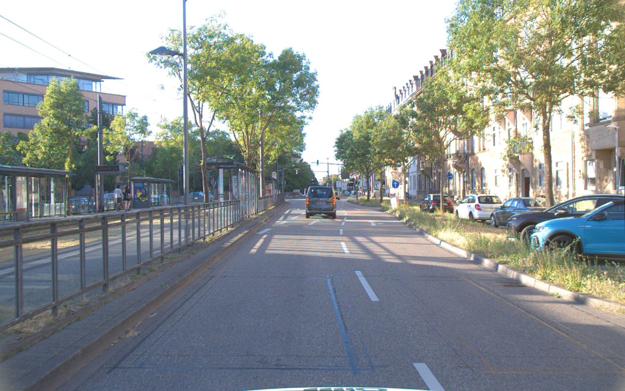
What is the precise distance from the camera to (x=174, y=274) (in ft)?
27.9

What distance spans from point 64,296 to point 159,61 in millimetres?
13714

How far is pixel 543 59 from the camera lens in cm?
1513

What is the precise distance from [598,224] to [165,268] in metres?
9.87

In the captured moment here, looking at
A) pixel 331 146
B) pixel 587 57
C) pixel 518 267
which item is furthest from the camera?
pixel 331 146

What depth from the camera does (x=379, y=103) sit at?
57.9m

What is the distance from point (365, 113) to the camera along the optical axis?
56.5 meters

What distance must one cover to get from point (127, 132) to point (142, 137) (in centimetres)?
204

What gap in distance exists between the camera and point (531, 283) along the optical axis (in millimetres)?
9360

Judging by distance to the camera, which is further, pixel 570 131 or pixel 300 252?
pixel 570 131

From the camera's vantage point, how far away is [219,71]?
60.2 ft

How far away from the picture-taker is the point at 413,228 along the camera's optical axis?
72.3ft

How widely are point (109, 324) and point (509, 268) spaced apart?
785 centimetres

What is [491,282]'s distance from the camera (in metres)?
9.38

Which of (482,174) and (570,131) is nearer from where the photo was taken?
(570,131)

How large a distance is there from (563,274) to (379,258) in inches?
176

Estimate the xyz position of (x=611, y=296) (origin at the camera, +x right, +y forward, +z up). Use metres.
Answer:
(4.22, 7.54, -1.43)

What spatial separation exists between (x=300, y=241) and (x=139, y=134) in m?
30.7

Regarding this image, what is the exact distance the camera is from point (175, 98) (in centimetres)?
1837

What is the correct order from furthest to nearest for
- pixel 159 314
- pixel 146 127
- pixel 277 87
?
pixel 146 127, pixel 277 87, pixel 159 314

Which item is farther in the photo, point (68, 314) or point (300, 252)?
point (300, 252)

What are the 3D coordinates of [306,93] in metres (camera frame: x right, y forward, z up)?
(-0.66, 31.44, 5.62)

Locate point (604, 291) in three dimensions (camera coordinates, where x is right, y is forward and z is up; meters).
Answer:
(4.24, 7.76, -1.39)
